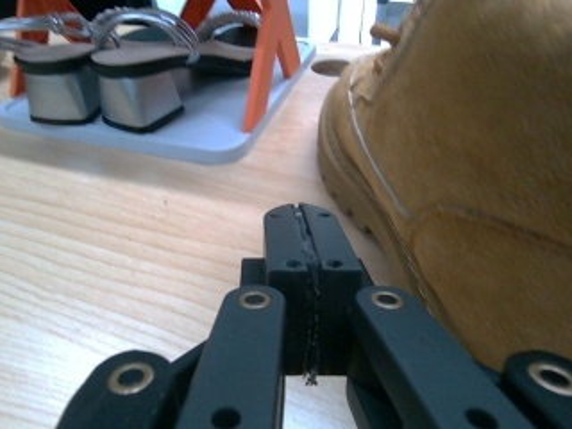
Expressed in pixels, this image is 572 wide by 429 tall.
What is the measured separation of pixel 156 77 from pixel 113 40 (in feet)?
0.20

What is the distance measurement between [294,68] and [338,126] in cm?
17.5

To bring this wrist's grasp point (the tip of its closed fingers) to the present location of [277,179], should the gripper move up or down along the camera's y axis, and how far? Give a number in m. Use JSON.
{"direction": "up", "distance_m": 0.032}

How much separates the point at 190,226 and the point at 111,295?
61 mm

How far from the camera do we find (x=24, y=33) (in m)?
0.34

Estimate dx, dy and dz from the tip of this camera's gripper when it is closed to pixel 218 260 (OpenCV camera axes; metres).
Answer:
(-0.040, 0.017, 0.101)

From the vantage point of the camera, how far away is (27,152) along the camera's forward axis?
0.965ft

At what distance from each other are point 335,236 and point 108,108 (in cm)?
26.1

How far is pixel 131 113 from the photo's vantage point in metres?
0.28

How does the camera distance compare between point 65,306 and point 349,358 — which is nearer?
point 349,358

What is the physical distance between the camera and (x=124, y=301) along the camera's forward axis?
0.19 metres

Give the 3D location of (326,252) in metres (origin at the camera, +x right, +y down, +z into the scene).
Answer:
(0.009, 0.008, 0.086)

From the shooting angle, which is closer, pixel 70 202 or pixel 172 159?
pixel 70 202

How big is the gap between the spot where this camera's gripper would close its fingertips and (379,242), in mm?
103

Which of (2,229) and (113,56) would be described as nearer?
(2,229)

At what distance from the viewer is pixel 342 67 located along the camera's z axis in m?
0.42

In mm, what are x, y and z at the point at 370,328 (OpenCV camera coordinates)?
(14, 19, 67)

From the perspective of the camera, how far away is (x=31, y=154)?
0.29 meters

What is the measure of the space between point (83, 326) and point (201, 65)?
0.23 m

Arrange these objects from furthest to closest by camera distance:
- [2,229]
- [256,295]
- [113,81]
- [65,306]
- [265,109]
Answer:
[265,109], [113,81], [2,229], [65,306], [256,295]

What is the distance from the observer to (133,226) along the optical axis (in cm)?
23.2

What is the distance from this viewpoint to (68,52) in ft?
0.93

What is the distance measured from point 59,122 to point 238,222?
0.597 ft

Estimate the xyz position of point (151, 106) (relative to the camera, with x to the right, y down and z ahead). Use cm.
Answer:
(-10.2, -8.2, 28.7)

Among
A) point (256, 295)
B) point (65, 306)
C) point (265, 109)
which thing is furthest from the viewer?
point (265, 109)

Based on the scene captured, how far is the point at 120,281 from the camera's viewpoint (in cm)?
20.1

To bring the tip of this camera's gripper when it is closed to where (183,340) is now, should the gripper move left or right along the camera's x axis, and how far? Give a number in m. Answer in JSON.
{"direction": "left", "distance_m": 0.050}
